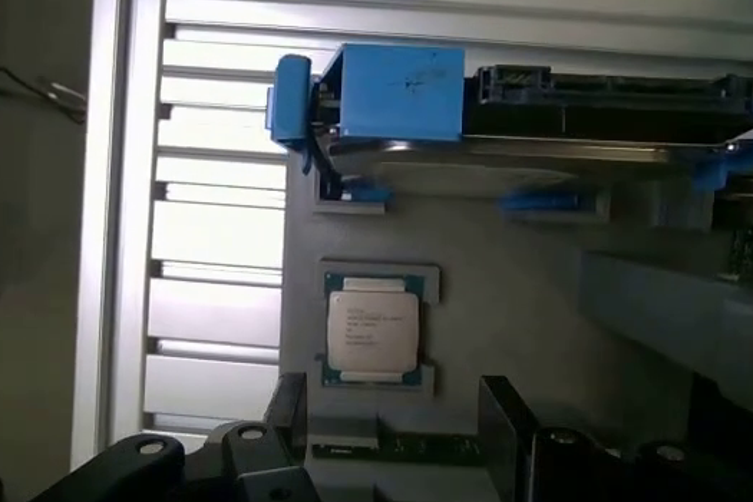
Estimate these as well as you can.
depth of the small square silver-topped cpu:
262 mm
the small square silver-topped cpu breadth:
42 mm
